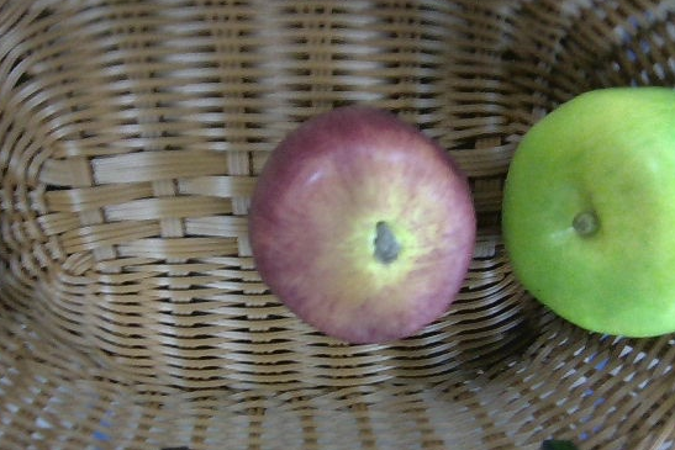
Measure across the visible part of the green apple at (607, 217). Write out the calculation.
Physical span ~ 7.8 cm
Edges: (607, 89), (607, 332)
Apparent span = 332 - 89 = 243 px
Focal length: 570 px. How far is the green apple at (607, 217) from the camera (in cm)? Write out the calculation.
Depth = focal length * physical span / apparent span = 570 * 7.8 / 243 = 18.3 cm
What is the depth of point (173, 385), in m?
0.250
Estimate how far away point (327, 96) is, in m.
0.220
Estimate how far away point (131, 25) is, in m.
0.210
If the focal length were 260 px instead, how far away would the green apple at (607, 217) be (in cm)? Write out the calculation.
Depth = focal length * physical span / apparent span = 260 * 7.8 / 243 = 8.3 cm
